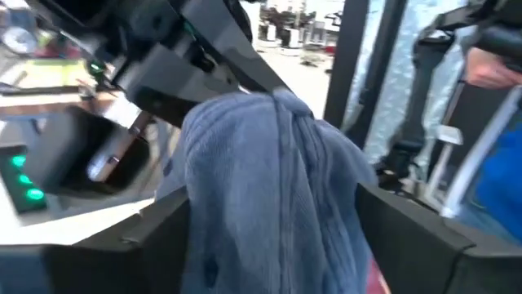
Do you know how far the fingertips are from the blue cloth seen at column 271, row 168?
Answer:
~0.8 inches
